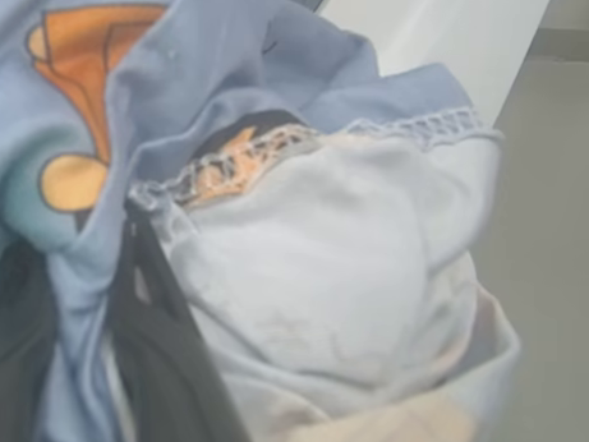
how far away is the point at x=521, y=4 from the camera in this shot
41.5 cm.
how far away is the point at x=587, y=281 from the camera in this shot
87.4 cm.
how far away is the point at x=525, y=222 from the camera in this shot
94.1 cm.
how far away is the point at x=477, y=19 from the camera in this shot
41.3 cm.
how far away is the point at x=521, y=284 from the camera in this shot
84.2 cm.
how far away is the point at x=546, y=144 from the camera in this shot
110.8 cm.
